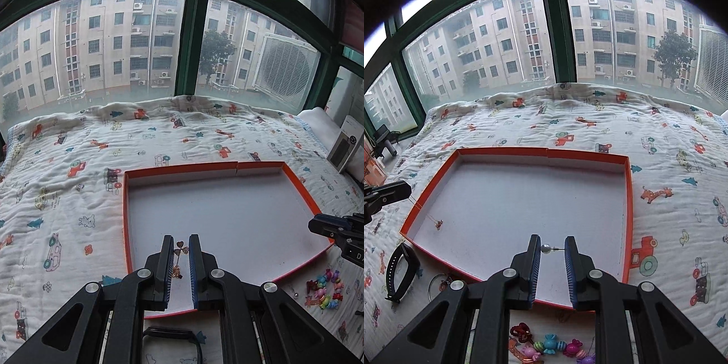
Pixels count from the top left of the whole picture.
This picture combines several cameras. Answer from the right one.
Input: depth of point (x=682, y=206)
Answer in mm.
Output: Looks like 175 millimetres.
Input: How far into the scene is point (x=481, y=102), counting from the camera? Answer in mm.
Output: Estimated at 478 millimetres.
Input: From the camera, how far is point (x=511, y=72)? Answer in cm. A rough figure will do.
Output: I'd estimate 43 centimetres.
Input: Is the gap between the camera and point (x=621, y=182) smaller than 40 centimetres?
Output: Yes.
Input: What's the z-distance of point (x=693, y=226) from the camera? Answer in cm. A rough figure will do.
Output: Somewhere near 15 centimetres.
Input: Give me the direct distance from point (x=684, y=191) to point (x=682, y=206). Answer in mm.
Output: Somewhere around 31 millimetres.
